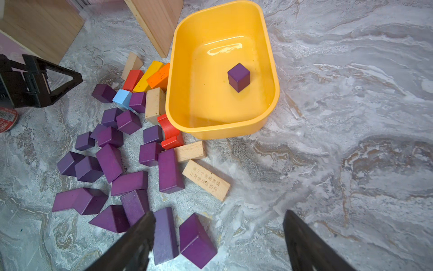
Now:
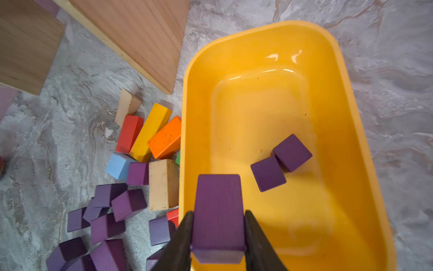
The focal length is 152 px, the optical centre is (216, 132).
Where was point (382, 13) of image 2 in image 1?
[299, 7]
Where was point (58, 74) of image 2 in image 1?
[75, 52]
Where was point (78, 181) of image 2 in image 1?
[86, 119]
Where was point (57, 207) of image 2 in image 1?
[65, 139]
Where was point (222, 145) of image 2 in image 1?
[199, 82]
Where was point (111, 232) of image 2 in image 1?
[114, 137]
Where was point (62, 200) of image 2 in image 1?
[71, 133]
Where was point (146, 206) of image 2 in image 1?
[141, 126]
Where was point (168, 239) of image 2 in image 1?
[157, 138]
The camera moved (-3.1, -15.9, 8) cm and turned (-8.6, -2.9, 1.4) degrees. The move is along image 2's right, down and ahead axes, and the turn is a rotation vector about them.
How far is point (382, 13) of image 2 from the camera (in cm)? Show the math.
Same point in image 1: (299, 7)
Lens distortion: small, but non-square pixels can throw off triangulation
Depth by eye: about 20.3 cm
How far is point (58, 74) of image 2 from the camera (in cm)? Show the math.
Same point in image 1: (75, 52)
Lens distortion: small, but non-square pixels can throw off triangulation
Depth by eye: about 38.1 cm
